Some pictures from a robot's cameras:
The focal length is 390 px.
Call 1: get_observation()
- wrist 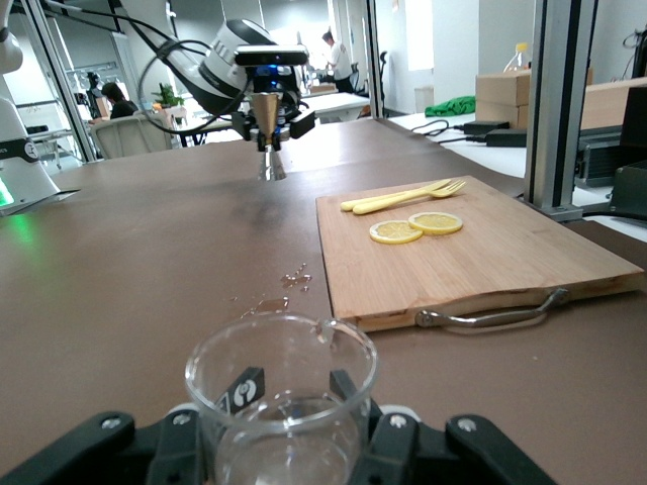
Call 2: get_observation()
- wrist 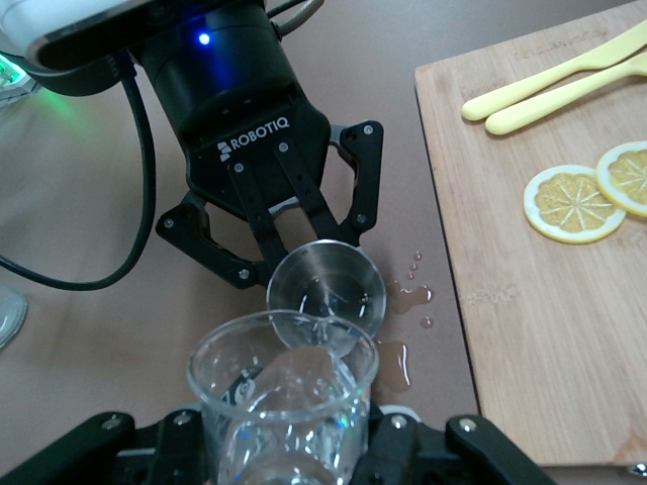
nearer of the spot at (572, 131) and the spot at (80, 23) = The spot at (80, 23)
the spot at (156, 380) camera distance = 318 millimeters
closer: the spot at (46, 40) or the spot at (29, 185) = The spot at (46, 40)
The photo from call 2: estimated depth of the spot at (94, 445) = 102 millimeters
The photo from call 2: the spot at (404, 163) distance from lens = 340 millimeters
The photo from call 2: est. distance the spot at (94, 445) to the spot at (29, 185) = 594 millimeters
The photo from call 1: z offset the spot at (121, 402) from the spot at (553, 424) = 61 millimeters
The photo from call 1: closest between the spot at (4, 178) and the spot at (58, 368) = The spot at (58, 368)
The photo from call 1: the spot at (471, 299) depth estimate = 295 millimeters
